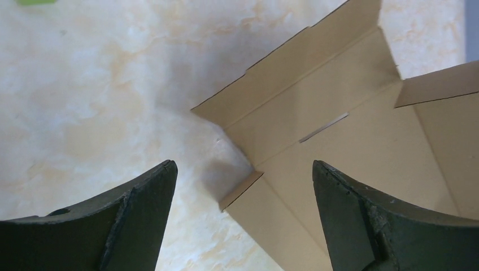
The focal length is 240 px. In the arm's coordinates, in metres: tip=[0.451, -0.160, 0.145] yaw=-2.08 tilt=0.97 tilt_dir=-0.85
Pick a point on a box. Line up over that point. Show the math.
Box: at (321, 104)
Where the gripper would land: (190, 155)
Gap right in the picture ≈ 0.119 m
Gap up in the picture ≈ 0.055 m
Picture right, in the arm's axes = (cos(yaw), sin(yaw)) = (cos(-2.08), sin(-2.08)) = (-0.487, -0.873)
Picture up, in the arm's axes = (-sin(yaw), cos(yaw)) = (0.873, -0.487)
Move = gap right · picture right + gap up · picture up = 0.119 · (-0.487, -0.873) + 0.055 · (0.873, -0.487) = (-0.010, -0.131) m
Target = tip + move = (0.451, -0.160) + (-0.010, -0.131) = (0.441, -0.291) m
Distance to move = √((-0.010)² + (-0.131)²) = 0.131 m
Already lined up (within 0.02 m)? 0.131 ≥ 0.02, so no
